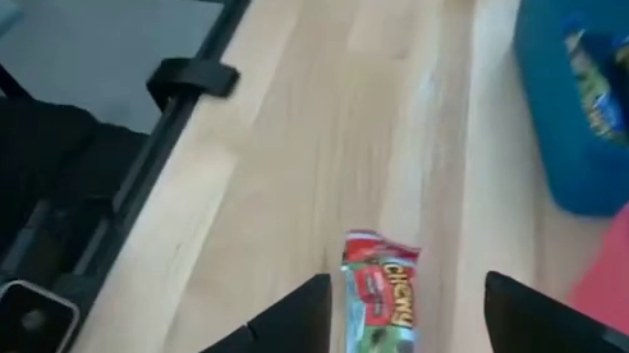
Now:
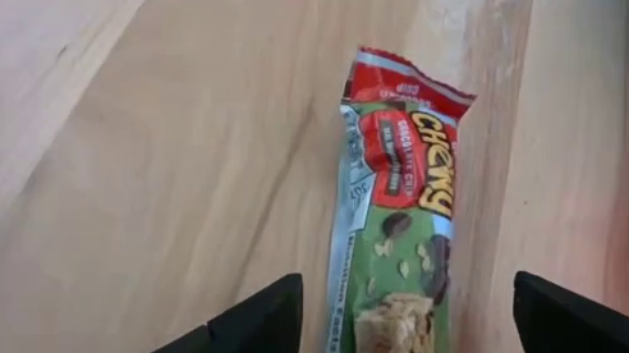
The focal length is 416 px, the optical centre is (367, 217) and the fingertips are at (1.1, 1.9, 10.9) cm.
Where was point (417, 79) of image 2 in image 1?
[385, 242]
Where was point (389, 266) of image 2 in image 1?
out of view
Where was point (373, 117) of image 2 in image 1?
[361, 272]
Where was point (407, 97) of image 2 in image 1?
[381, 251]
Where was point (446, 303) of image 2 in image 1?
out of view
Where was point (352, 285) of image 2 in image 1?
out of view
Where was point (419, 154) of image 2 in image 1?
[389, 292]
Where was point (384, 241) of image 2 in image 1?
[374, 346]
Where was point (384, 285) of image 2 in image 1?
out of view
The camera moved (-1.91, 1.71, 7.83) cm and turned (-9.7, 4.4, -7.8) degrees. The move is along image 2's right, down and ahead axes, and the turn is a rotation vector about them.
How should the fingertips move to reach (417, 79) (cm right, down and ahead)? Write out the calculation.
Match in image 1: (385, 242)
Lens distortion: small
Without the rotation = (385, 242) rotated by (9.7, -4.4, 7.8) degrees = (354, 172)
Parallax in y = 172 - 79 = 93 px
Pixels from centre = 172 - 217 = -45 px
Depth = (focal length * move down - pixels from centre * move ahead) / parallax = (416 * 1.71 - (-45) * 7.83) / 93 = (711.36 - (-352.35)) / 93 = 1063.71 / 93 = 11.4 cm
Right of the camera = (x - centre x) * depth / focal length = (417 - 367) * 11.4 / 416 = 1.4 cm
Down from the camera = (y - centre y) * depth / focal length = (79 - 217) * 11.4 / 416 = -3.8 cm
From the fingertips = (right, down, depth) - fingertips = (1.4, -3.8, 11.4) - (1.1, 1.9, 10.9) = (0.3, -5.7, 0.5) cm
Between the fingers? no
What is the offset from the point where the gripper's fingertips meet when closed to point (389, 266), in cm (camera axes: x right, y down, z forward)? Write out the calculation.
Match in image 1: out of view, so can't triangulate
Estimated depth: about 9.5 cm
Right of the camera = (x - centre x) * depth / focal length = (389 - 367) * 9.5 / 416 = 0.5 cm
Down from the camera = (y - centre y) * depth / focal length = (266 - 217) * 9.5 / 416 = 1.1 cm
From the fingertips = (right, down, depth) - fingertips = (0.5, 1.1, 9.5) - (1.1, 1.9, 10.9) = (-0.6, -0.8, -1.4) cm
Between the fingers? maybe
